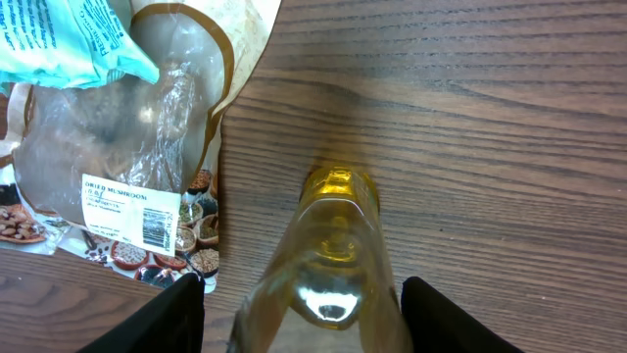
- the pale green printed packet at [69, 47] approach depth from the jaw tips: 0.076 m.
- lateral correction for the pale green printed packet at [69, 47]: Left.
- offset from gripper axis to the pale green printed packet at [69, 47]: Left by 0.106 m and up by 0.065 m.
